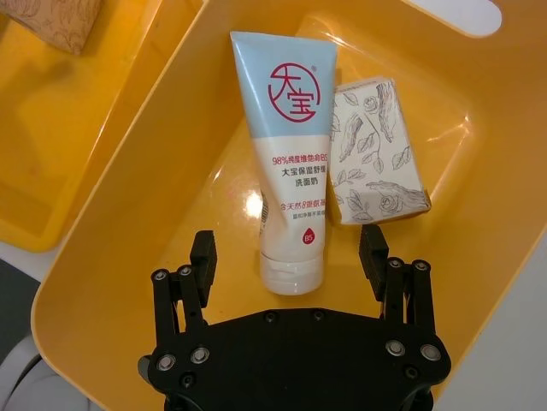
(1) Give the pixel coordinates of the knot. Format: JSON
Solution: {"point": null}
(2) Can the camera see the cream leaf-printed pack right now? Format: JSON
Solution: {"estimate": true}
